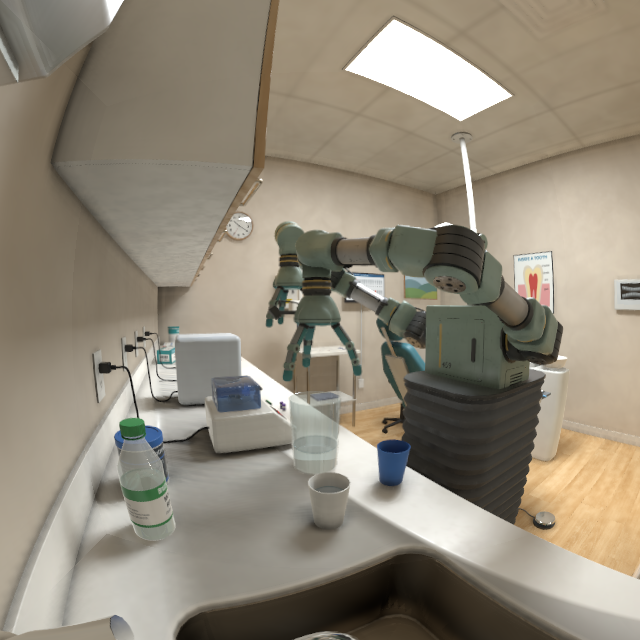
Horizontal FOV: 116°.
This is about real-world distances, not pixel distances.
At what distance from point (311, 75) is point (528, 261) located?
2887 mm

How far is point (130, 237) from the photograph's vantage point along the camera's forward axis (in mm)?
809

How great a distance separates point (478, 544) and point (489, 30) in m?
2.35

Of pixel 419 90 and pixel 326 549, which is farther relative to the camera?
pixel 419 90

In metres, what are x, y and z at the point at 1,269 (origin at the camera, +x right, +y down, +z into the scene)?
(-0.350, -0.055, 0.217)

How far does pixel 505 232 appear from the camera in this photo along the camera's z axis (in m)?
3.23

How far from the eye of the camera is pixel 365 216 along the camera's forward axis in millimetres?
3703

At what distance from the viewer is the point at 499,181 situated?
10.518 feet

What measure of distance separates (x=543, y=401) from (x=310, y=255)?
2.45 meters

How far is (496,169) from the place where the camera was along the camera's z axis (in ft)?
10.22

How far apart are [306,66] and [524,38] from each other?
1489 mm

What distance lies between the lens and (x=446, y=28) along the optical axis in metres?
1.21

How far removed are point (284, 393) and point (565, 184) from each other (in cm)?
344.2

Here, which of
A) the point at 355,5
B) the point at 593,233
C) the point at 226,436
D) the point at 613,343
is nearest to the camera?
the point at 226,436

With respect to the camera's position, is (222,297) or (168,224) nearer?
(168,224)

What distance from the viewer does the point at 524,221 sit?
2970 millimetres

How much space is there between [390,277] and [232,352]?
3.11m

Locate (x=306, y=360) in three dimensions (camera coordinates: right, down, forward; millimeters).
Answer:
(-31, 92, 712)

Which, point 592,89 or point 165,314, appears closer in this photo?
point 592,89

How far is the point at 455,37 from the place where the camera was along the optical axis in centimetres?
126.7

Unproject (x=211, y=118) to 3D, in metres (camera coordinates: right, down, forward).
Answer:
(-0.169, -0.313, 0.402)

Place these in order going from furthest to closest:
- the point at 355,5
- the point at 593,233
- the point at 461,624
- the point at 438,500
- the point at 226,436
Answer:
1. the point at 593,233
2. the point at 355,5
3. the point at 226,436
4. the point at 438,500
5. the point at 461,624

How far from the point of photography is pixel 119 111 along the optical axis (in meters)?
0.34
